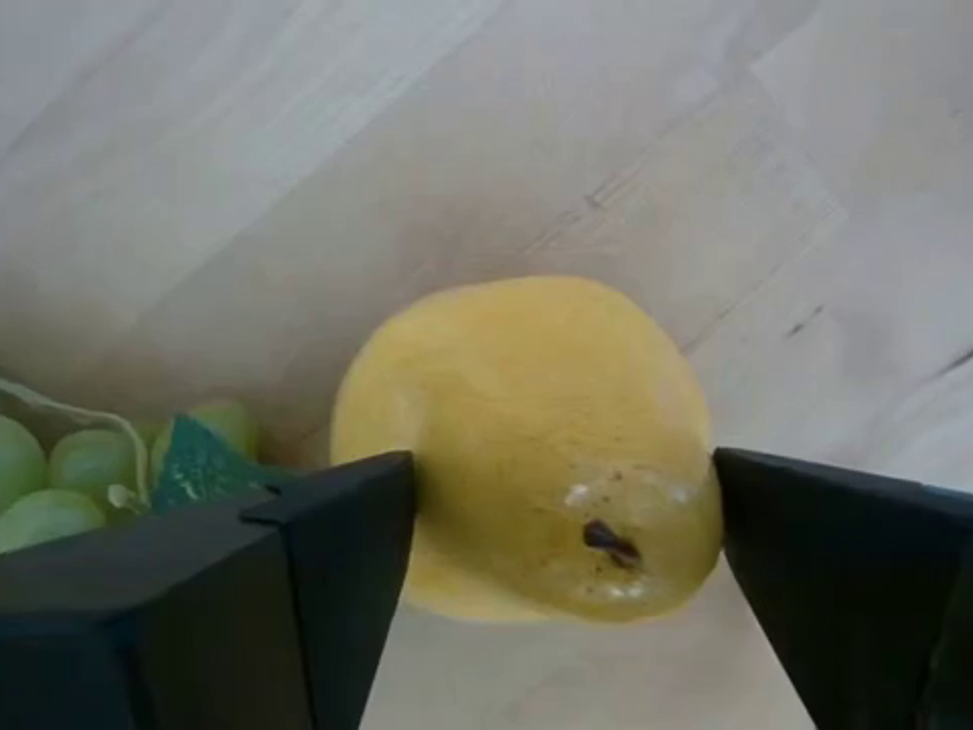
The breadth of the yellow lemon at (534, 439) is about 73 millimetres.
